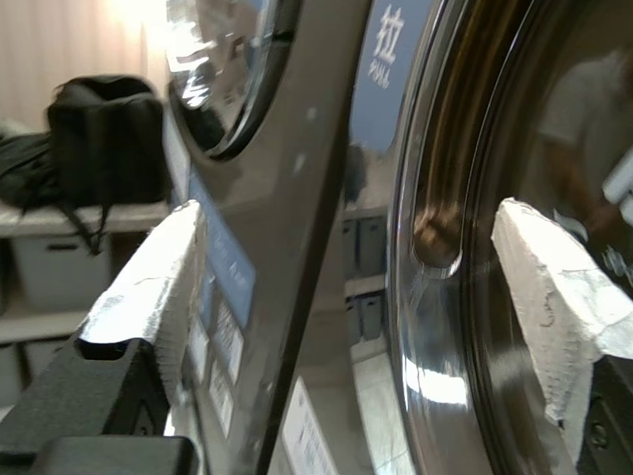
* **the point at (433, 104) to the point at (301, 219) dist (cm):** 29.2
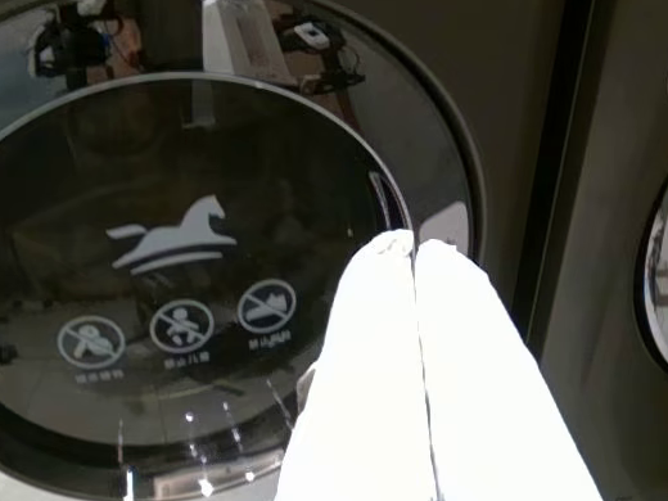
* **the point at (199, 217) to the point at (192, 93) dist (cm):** 10.6
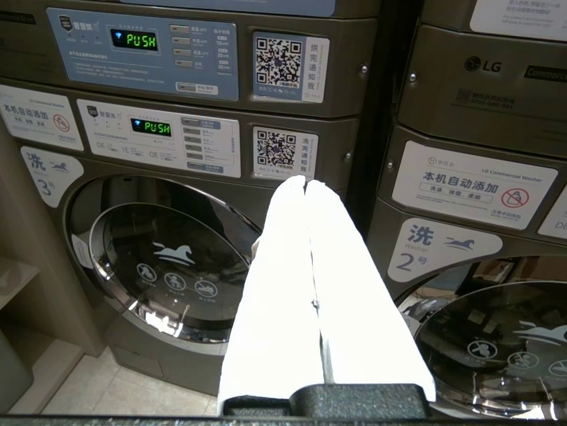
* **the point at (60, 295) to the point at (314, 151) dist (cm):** 91.7
